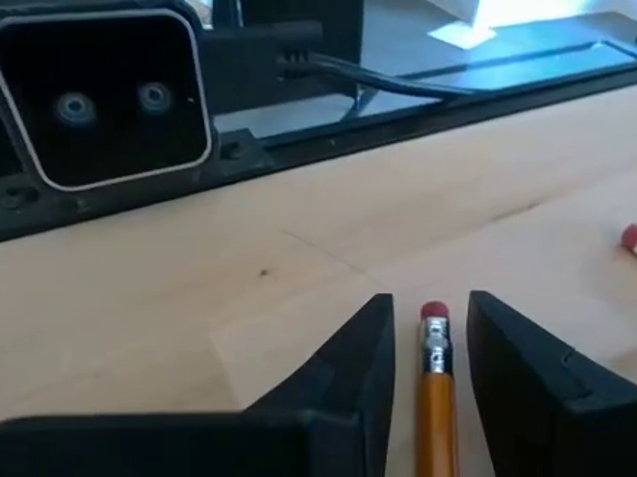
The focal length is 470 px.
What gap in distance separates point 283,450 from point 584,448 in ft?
0.12

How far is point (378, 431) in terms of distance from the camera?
0.07 meters

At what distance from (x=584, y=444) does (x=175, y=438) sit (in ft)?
0.14

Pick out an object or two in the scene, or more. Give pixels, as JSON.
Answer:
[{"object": "pencil", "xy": [435, 389]}]

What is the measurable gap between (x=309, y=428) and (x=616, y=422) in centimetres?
3.1

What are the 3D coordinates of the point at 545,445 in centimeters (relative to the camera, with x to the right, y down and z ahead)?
(3.0, 2.8, 5.9)

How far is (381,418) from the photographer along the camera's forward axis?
0.256ft

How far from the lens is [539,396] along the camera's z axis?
0.06 metres

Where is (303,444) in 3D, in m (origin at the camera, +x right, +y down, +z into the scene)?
(-0.001, 0.016, 0.037)

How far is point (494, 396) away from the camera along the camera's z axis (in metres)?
0.08

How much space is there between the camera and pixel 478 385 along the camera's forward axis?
8.9 cm

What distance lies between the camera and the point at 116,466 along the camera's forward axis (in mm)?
39

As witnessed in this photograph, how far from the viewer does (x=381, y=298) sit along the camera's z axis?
100mm

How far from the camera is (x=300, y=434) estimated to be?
0.04 m

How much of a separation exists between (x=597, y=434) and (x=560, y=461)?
1.0 cm
